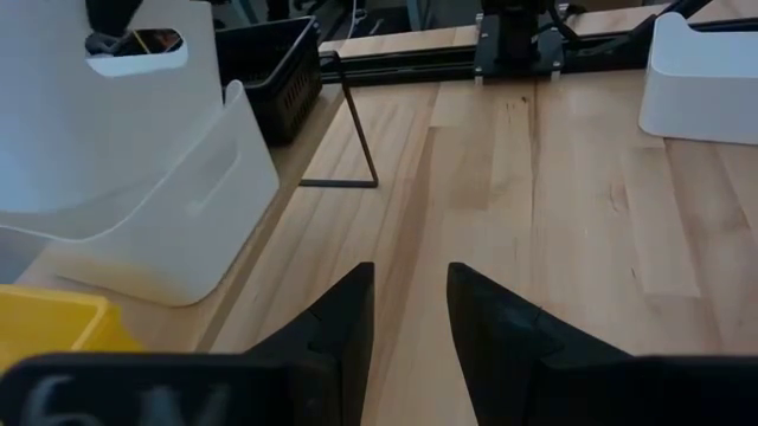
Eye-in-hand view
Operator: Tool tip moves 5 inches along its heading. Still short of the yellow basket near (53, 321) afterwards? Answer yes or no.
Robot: no
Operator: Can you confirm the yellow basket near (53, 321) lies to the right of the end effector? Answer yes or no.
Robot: no
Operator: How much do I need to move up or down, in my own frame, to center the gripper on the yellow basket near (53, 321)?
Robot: down: 2.3 inches
